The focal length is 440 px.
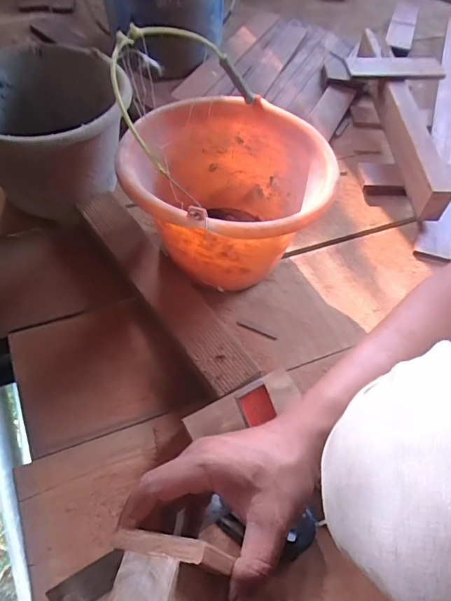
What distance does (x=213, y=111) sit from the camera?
674 mm

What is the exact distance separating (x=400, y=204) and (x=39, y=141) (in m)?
0.63

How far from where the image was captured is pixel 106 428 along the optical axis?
0.58m

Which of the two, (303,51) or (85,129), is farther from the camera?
(303,51)

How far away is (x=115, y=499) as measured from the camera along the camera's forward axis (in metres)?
0.53

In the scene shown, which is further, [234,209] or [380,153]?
[380,153]

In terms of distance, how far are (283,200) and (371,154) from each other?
32.6cm

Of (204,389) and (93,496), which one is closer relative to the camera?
(93,496)

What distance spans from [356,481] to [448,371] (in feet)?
0.26

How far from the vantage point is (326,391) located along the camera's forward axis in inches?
13.36

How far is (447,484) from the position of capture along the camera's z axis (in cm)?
17.4

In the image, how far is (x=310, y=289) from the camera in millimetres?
716

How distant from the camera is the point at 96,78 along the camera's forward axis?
75.6 centimetres

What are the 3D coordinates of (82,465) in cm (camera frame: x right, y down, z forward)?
(-17.5, 20.3, 54.2)

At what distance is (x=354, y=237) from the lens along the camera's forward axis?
78.6 cm

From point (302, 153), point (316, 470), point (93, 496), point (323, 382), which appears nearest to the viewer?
point (316, 470)

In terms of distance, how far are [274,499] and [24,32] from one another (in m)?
1.32

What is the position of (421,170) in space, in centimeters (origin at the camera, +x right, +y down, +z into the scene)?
(34.7, -23.0, 78.0)

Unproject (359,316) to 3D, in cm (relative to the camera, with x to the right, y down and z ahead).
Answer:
(21.1, 2.6, 69.3)

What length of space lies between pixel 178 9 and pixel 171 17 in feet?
0.09

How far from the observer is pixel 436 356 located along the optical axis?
0.822 ft

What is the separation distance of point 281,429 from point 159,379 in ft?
1.05

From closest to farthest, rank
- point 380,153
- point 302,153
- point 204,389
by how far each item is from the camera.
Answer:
point 204,389 < point 302,153 < point 380,153
